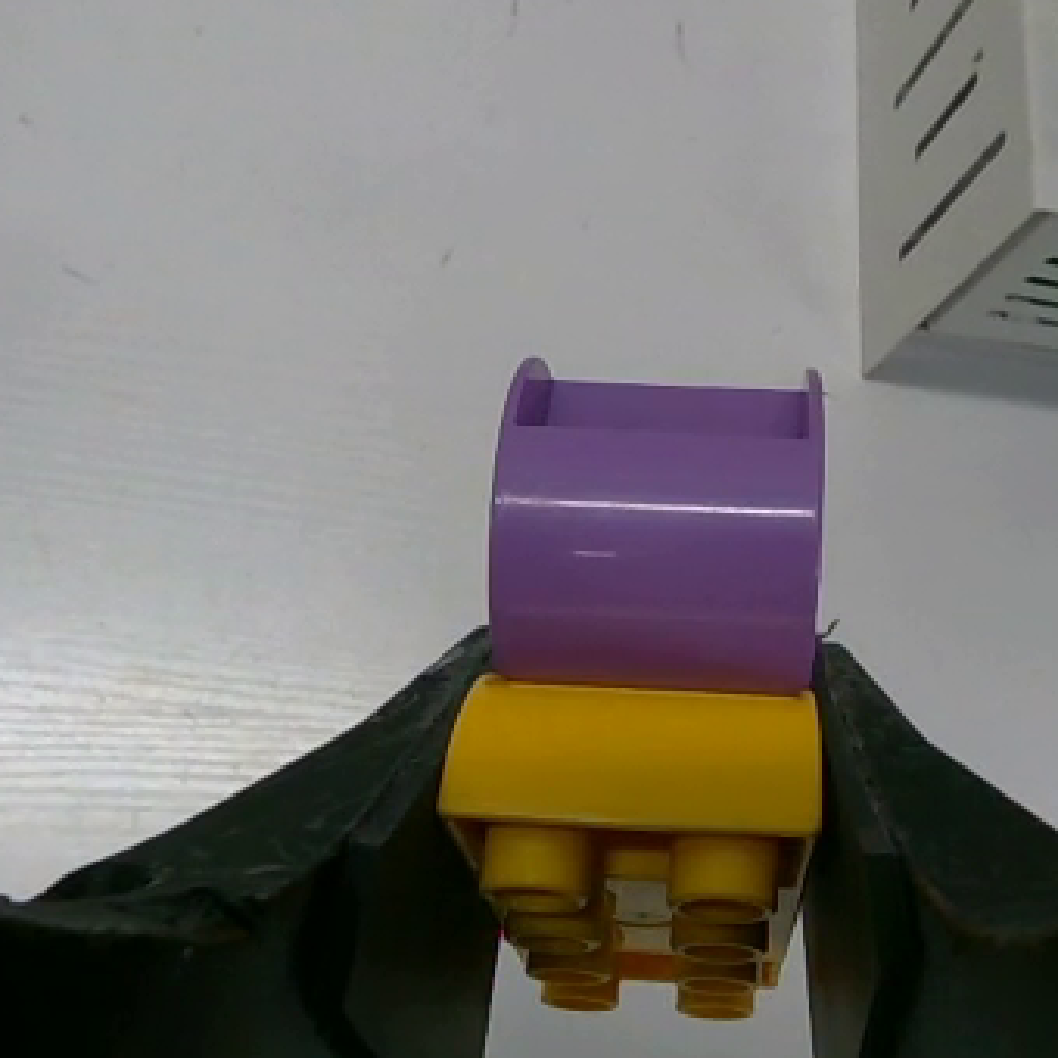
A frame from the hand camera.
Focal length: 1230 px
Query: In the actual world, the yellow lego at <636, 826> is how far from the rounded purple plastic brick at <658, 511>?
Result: 0.03 m.
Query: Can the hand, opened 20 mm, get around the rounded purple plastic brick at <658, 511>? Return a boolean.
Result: False
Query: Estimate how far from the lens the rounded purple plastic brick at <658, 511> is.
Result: 0.11 m.
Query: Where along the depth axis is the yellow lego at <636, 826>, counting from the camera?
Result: 0.11 m.
